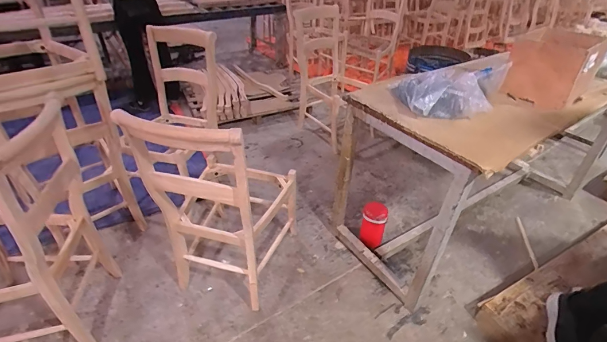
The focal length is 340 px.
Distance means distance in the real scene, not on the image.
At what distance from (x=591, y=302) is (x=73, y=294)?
6.721ft

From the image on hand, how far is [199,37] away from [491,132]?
4.810 feet

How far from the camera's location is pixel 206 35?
5.938ft

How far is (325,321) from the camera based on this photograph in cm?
141.8

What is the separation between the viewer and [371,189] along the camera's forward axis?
7.003 ft

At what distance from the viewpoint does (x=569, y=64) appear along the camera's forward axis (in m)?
1.272

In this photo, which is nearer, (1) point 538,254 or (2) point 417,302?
(2) point 417,302

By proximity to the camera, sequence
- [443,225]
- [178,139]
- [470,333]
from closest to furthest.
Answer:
[178,139], [443,225], [470,333]

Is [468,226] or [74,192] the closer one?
[74,192]

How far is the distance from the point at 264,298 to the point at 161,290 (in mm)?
471

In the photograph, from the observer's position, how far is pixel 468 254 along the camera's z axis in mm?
1705

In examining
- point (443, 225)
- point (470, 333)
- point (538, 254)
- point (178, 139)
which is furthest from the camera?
point (538, 254)

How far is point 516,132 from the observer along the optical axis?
46.58 inches

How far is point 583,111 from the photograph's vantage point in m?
1.354

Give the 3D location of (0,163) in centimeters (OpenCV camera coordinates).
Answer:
(-71.9, -1.8, 80.3)

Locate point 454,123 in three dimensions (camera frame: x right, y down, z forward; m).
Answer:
(0.550, -0.174, 1.232)

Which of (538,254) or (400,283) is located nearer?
(400,283)

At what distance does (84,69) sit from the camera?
1.254 m

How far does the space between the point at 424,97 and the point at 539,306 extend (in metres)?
0.963

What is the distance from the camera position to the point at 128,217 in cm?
185.9

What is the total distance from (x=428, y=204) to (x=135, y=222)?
5.458ft

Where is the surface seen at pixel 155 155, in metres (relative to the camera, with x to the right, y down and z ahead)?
(-0.750, -0.080, 1.712)

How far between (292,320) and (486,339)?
30.15 inches
